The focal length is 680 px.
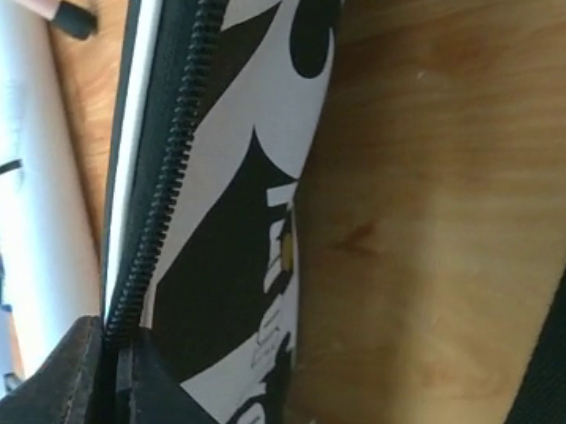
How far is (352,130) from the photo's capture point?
0.822 feet

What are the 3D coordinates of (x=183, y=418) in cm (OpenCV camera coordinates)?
(-1.3, 2.7, 8.6)

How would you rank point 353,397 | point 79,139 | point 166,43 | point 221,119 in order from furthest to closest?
point 79,139 → point 353,397 → point 221,119 → point 166,43

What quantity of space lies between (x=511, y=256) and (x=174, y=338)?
0.334ft

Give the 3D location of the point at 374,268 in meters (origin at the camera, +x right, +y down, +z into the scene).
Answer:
(0.031, 0.020, 0.249)

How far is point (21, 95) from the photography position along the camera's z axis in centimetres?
45.0

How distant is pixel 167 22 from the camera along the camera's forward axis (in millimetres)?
102

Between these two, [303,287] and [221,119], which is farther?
[303,287]

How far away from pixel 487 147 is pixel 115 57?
0.265m

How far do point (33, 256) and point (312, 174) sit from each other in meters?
0.242

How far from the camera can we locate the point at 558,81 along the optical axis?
0.189 metres

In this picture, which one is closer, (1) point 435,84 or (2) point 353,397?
(1) point 435,84

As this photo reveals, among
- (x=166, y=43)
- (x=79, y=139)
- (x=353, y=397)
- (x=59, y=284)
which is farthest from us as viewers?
(x=79, y=139)

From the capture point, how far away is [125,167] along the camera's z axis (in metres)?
0.112

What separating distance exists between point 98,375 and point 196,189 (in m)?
0.058

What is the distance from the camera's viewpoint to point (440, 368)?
229 mm

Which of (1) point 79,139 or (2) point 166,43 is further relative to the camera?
(1) point 79,139

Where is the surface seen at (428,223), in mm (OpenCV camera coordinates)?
(44, 4, 227)

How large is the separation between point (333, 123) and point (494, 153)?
67 mm

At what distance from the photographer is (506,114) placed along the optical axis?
20.2 cm

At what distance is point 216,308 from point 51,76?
1.158ft

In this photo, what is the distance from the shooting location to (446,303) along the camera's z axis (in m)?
0.224

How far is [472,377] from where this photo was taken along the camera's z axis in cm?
22.0
